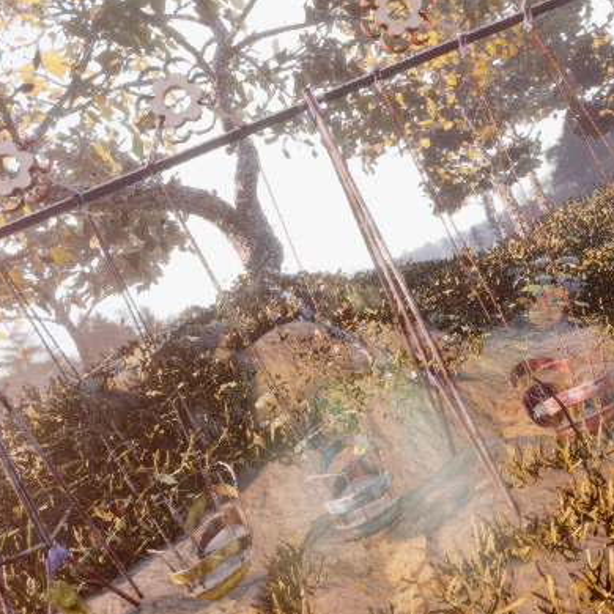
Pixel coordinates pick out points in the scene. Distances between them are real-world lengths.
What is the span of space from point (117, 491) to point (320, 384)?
574 cm

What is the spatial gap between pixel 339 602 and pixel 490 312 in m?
13.4

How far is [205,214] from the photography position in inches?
872

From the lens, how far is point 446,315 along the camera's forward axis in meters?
16.6

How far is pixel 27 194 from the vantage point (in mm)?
18679

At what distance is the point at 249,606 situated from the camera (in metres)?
7.84

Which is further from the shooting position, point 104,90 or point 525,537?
point 104,90

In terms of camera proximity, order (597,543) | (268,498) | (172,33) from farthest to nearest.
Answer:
(172,33) > (268,498) > (597,543)

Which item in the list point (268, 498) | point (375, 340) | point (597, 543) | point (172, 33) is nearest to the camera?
point (597, 543)

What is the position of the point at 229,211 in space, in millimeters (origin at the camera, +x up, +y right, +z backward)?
(4112, -3255, -22686)

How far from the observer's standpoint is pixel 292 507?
10.9 meters

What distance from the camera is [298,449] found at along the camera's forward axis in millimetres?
10708

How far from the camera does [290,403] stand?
14.2 m

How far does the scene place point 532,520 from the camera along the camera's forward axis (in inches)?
205

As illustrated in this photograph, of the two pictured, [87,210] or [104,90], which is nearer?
[87,210]

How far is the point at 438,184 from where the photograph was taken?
45541mm

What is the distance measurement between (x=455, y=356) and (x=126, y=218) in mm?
8389

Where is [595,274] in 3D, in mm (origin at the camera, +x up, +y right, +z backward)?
(1152, 10389, -16994)

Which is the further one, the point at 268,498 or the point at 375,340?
the point at 375,340

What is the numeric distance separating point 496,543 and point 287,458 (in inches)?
296

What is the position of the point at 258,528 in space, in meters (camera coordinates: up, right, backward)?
(-4.67, -0.96, -10.66)

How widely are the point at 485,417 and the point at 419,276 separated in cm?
973

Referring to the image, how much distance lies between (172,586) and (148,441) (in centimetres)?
533
